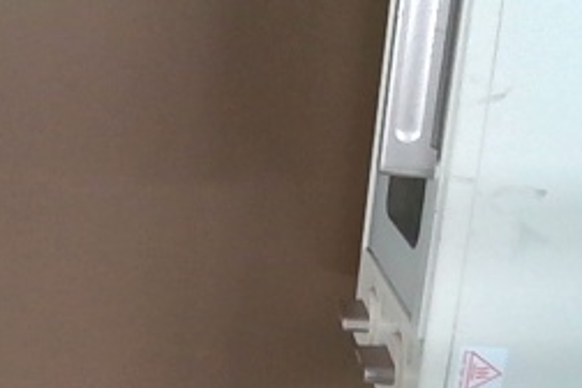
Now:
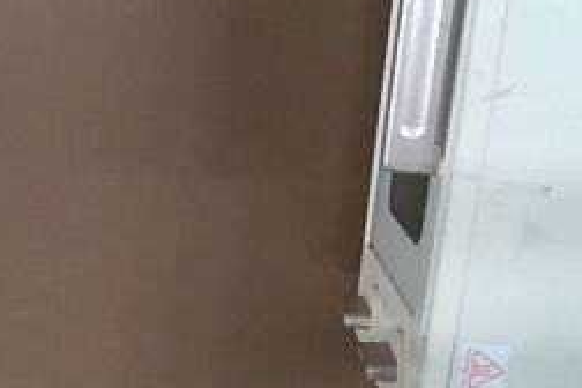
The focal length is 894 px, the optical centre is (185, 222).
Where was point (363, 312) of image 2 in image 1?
[362, 316]
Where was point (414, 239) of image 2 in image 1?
[411, 242]
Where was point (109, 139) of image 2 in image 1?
[109, 144]
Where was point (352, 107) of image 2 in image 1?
[349, 112]
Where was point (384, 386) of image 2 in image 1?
out of view
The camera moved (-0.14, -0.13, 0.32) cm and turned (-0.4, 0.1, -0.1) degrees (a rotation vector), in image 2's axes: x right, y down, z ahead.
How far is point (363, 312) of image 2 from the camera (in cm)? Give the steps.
Match in image 1: (362, 316)
Lens distortion: small
With the camera's turn undone = (362, 316) rotated by (0.4, -0.1, 0.1) degrees = (360, 310)
Disparity in x = 360 − 363 = -3 px, too small to triangulate
Estimated depth ≈ 54.8 cm
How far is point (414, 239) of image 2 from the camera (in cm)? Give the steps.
Match in image 1: (411, 242)
Lens distortion: small
With the camera's turn undone = (411, 242) rotated by (0.4, -0.1, 0.1) degrees = (409, 236)
Disparity in x = 409 − 414 = -5 px, too small to triangulate
Estimated depth ≈ 45.9 cm
